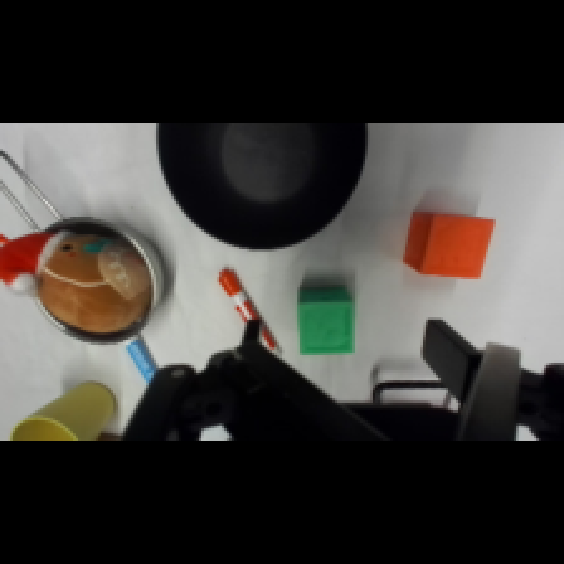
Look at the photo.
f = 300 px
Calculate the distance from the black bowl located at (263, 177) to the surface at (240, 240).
8.1 centimetres
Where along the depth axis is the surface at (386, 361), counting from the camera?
36.0 centimetres
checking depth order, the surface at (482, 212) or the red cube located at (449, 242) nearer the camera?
The red cube located at (449, 242)
